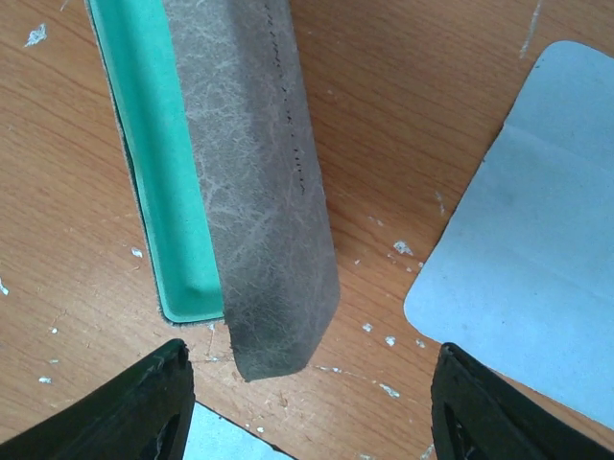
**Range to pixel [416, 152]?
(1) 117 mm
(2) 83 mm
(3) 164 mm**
3

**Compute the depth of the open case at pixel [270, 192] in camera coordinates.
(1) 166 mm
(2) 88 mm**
2

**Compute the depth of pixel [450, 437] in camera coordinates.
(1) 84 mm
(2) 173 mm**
1

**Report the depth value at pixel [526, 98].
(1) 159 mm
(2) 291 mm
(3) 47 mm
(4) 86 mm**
1

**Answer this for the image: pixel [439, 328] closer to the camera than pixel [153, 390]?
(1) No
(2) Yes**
1

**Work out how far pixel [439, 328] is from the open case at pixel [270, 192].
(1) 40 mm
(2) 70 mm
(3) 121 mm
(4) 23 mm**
3

